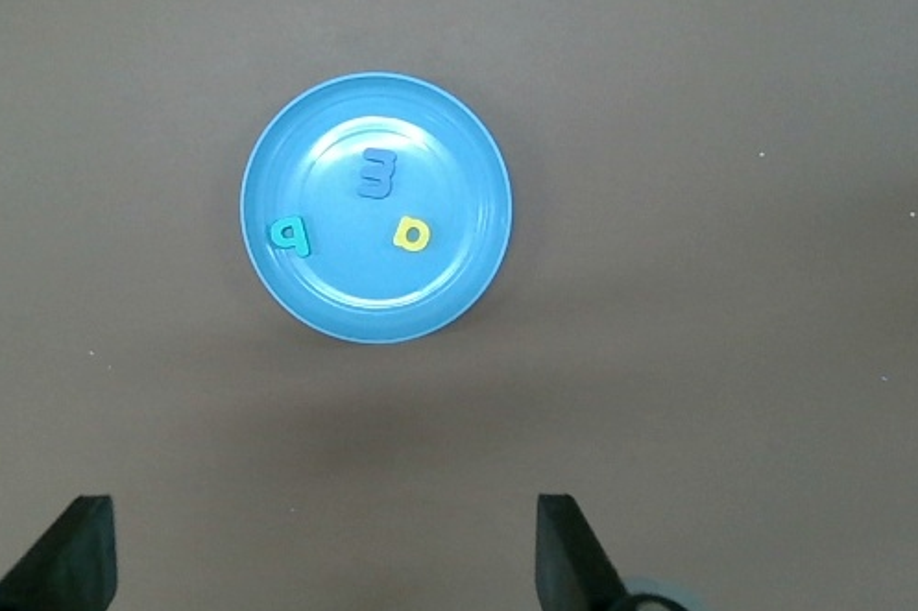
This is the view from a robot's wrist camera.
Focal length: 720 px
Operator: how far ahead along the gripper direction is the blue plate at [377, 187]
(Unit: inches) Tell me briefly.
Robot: Something like 15.0 inches.
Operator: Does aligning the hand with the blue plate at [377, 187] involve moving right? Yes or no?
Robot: yes
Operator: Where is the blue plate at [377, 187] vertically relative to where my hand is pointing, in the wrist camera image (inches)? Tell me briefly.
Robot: Offset is 2.7 inches up.
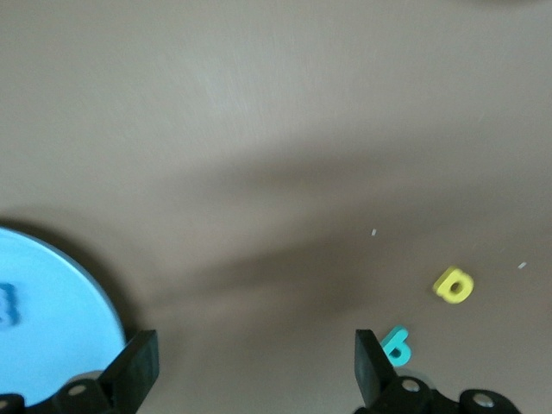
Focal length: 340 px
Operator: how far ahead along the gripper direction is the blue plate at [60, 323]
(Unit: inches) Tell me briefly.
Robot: Something like 3.5 inches.
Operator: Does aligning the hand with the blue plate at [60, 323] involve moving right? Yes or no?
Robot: no
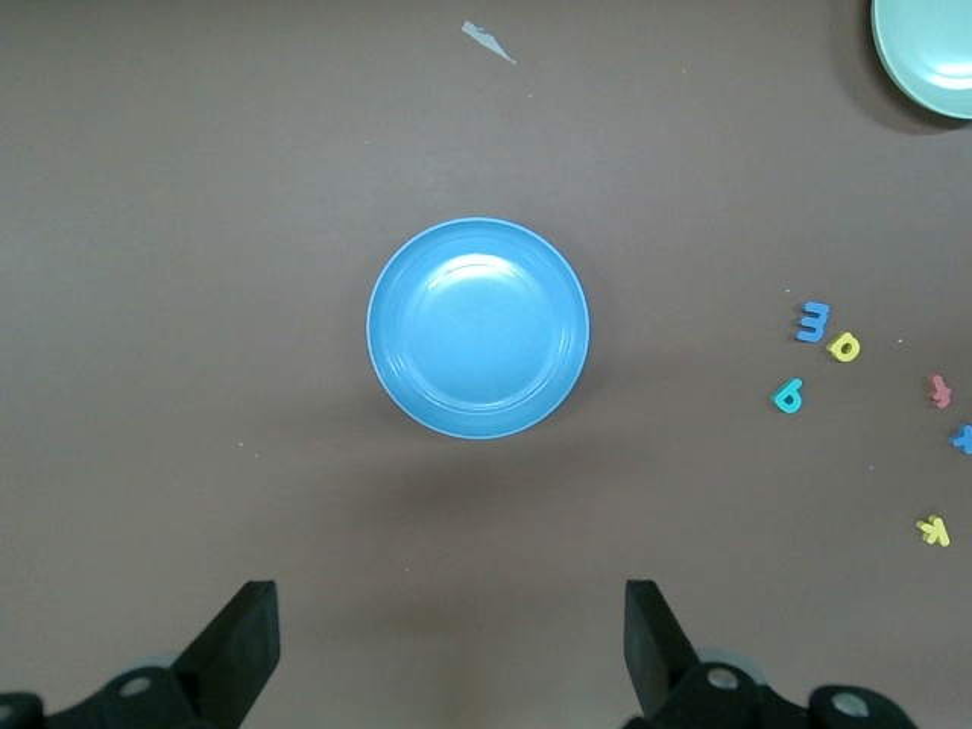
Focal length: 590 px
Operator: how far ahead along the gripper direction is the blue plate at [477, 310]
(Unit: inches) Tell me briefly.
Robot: Something like 15.1 inches.
